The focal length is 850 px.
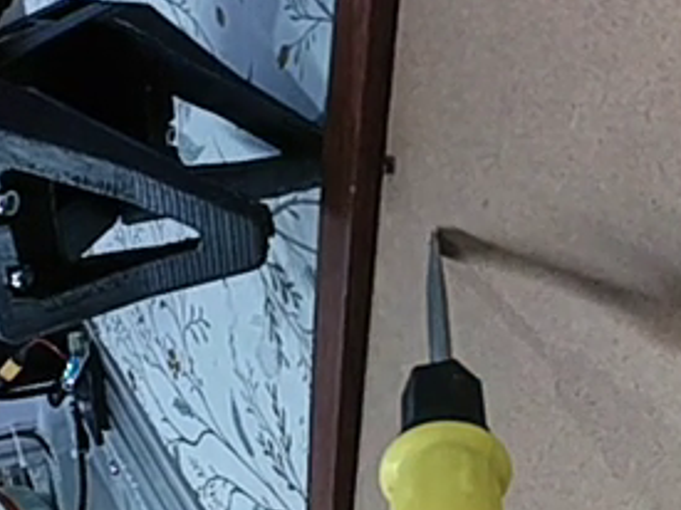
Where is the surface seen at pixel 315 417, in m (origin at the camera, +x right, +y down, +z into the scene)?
(-0.007, 0.045, 0.232)

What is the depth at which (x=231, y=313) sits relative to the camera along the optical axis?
316 mm

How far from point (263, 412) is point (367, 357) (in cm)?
10.3

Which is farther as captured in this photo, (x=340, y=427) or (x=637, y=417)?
(x=340, y=427)

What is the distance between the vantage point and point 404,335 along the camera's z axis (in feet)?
0.645

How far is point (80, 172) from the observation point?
0.606 ft

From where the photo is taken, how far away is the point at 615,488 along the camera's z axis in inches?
5.71

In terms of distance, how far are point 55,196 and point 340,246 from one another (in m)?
0.081

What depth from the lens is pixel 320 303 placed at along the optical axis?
21.6 cm

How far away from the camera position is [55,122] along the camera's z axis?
0.186 metres

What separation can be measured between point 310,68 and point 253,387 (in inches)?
5.11

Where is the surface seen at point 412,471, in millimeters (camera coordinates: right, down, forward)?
(9, 29, 111)

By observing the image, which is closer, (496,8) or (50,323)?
(496,8)

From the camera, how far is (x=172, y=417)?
0.414m

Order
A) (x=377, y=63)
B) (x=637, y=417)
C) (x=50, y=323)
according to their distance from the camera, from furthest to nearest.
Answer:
(x=50, y=323)
(x=377, y=63)
(x=637, y=417)

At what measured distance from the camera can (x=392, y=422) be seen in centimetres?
20.9

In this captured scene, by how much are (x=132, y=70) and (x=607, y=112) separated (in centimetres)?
15.0

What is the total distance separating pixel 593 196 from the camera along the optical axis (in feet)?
0.451

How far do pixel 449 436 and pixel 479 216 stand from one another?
0.062 metres

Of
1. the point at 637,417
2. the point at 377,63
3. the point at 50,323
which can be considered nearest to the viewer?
the point at 637,417

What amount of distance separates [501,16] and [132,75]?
0.412 ft

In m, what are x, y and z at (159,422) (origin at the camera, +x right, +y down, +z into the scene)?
(-0.097, 0.089, 0.438)
